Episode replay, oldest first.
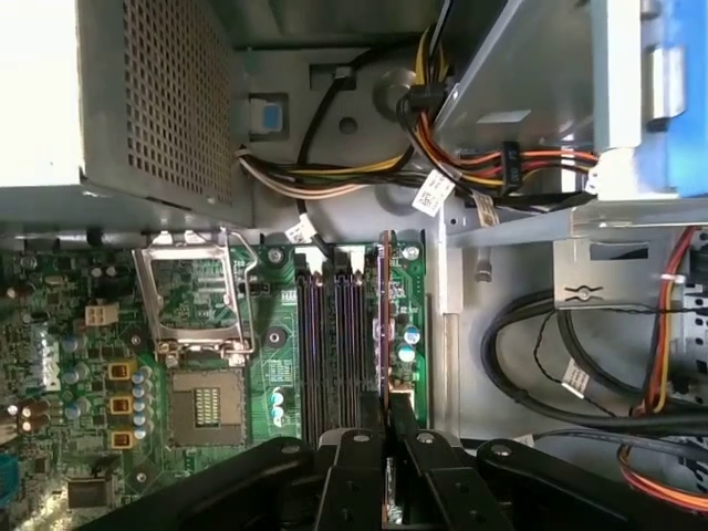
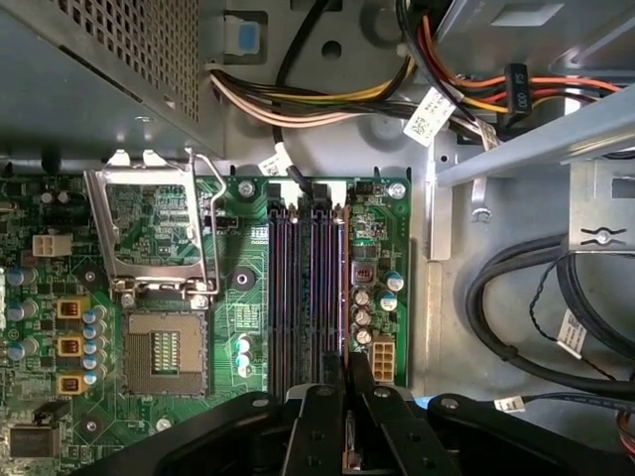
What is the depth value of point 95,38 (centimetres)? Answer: 8.4
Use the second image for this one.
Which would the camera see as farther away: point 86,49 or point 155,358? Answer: point 155,358
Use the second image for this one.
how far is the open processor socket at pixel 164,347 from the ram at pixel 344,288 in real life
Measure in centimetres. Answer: 9.3
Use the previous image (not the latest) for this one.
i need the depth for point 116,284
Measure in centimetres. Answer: 23.0
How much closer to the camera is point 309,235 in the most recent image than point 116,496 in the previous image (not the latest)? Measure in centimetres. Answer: 5.3
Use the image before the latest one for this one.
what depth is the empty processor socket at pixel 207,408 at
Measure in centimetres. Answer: 23.3
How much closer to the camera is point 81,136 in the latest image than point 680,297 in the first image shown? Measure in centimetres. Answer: 4.2
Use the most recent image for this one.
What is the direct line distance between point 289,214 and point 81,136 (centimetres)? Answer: 8.7
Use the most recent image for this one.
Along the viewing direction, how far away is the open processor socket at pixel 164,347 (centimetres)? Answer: 19.0
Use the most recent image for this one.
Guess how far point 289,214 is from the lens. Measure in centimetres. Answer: 17.8
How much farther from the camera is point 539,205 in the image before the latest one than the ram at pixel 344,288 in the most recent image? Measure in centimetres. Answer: 3.9
